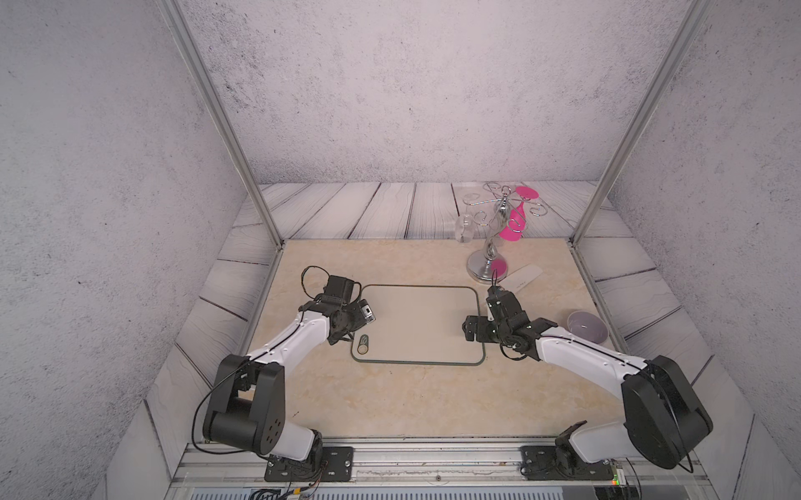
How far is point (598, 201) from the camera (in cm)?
110.5
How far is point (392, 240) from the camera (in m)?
1.254
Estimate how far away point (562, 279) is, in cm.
111.6
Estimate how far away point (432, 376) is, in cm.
88.9
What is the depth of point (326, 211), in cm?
117.0
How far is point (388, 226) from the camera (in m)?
1.231
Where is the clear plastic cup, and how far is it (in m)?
(464, 227), 1.087 m
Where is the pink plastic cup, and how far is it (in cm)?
(517, 219), 102.6 cm
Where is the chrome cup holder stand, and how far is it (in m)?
(487, 266), 1.131 m
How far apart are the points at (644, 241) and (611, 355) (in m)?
0.587
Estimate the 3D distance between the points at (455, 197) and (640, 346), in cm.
73.9
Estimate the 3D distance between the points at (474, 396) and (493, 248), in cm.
47.7
